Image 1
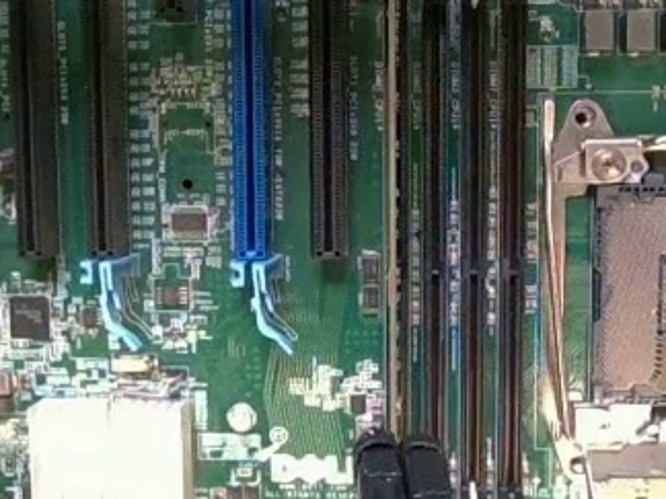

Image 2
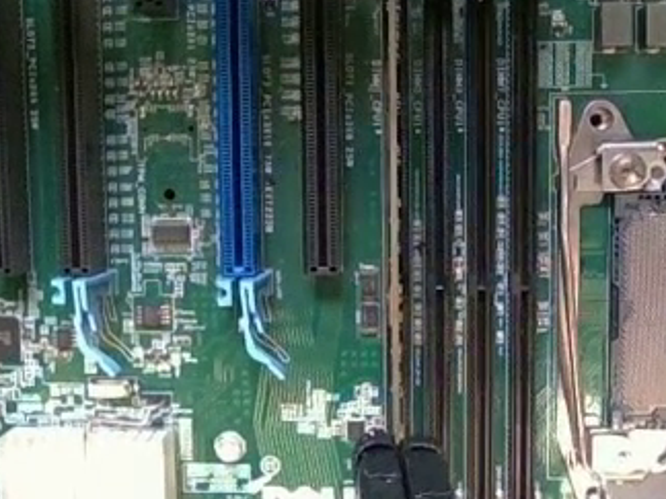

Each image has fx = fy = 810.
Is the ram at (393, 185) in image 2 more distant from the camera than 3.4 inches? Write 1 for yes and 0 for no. 1
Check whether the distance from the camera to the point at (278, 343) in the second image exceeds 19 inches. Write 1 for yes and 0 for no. 0
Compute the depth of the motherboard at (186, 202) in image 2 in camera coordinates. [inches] 8.1
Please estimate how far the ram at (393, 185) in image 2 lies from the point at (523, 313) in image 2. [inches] 1.8
